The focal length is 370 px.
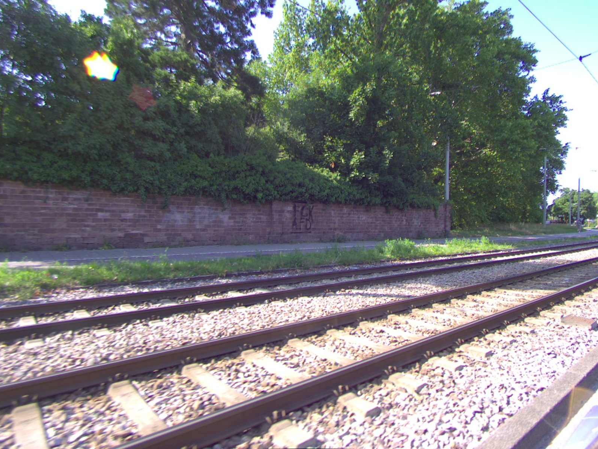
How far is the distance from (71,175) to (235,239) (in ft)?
20.6

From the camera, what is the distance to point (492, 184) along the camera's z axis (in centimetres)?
3391

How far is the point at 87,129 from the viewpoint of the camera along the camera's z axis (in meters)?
12.0

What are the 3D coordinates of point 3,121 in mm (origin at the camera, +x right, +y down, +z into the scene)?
(-8125, -2720, 10423)

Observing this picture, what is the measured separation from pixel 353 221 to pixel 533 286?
12.1m

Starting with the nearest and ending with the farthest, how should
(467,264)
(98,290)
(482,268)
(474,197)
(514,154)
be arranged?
(98,290), (482,268), (467,264), (514,154), (474,197)

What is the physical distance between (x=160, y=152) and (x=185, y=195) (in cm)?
174

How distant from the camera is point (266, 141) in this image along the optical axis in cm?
1721

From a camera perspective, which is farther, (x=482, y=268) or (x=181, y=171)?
(x=181, y=171)

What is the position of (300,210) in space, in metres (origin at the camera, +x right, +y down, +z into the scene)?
(0.08, -0.65, 17.97)

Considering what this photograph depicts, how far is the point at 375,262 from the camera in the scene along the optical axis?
1232 cm

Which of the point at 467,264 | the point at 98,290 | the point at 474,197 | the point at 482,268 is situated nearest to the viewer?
the point at 98,290

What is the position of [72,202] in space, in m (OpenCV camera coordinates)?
(-7.35, -0.69, 12.30)

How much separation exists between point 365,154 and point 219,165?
36.2ft

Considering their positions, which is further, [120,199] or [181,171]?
[181,171]

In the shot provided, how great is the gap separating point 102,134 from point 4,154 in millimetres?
2655

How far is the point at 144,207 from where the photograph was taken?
44.7 ft

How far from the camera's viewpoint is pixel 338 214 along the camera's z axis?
64.1 ft

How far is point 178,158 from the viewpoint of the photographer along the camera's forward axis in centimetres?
1419

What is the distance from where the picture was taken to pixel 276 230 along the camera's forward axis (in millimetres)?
17057

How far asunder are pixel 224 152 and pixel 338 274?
29.7ft

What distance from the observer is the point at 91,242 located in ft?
41.4

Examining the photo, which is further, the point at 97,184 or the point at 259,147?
the point at 259,147
